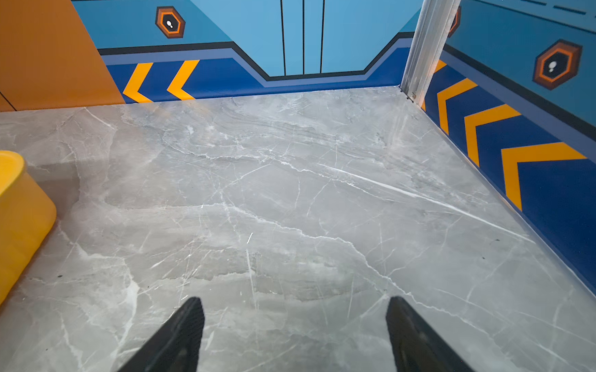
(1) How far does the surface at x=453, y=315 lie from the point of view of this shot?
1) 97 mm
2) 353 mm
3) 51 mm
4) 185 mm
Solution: 4) 185 mm
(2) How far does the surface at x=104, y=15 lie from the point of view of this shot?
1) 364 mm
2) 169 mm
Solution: 1) 364 mm
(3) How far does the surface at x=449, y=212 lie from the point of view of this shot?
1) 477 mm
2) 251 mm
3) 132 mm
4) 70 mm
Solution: 2) 251 mm
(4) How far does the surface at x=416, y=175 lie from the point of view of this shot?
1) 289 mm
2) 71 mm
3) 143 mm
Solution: 1) 289 mm
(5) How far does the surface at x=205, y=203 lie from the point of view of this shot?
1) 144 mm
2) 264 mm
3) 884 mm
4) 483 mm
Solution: 2) 264 mm
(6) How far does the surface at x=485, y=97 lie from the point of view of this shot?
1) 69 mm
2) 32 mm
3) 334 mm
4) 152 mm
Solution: 3) 334 mm
